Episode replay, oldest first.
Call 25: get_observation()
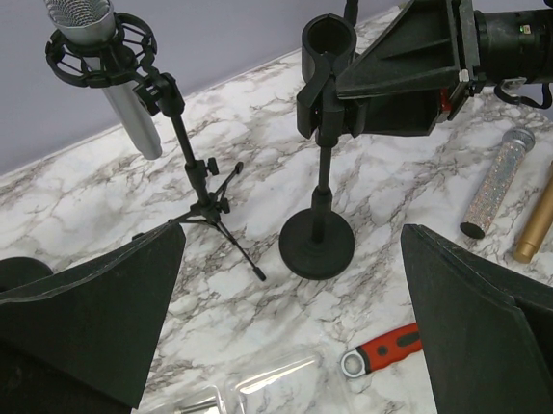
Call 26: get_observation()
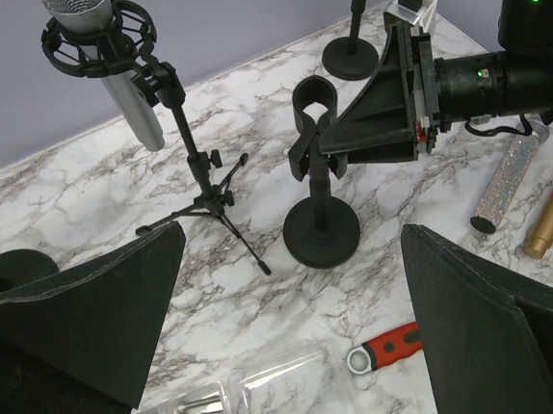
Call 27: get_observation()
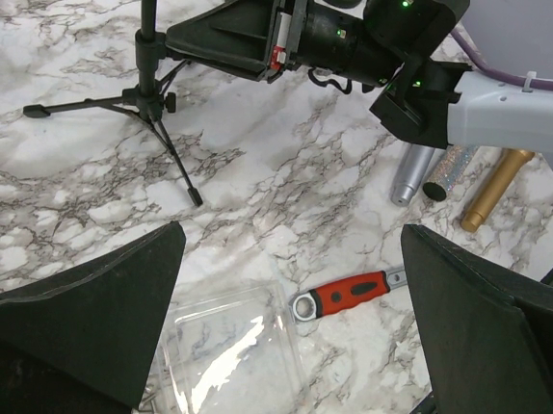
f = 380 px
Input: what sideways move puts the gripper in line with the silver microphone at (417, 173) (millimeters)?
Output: Right by 160 millimeters.
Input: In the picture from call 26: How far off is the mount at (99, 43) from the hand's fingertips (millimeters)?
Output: 277 millimeters.
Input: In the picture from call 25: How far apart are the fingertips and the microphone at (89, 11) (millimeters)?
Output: 280 millimeters.
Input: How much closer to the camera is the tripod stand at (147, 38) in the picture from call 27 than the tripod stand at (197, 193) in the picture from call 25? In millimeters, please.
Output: 172 millimeters.
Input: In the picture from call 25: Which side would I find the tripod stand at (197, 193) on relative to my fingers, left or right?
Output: Left.
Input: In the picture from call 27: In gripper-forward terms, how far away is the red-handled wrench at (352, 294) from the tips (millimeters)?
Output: 112 millimeters.
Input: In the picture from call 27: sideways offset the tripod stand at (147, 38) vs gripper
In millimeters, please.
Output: Left by 123 millimeters.
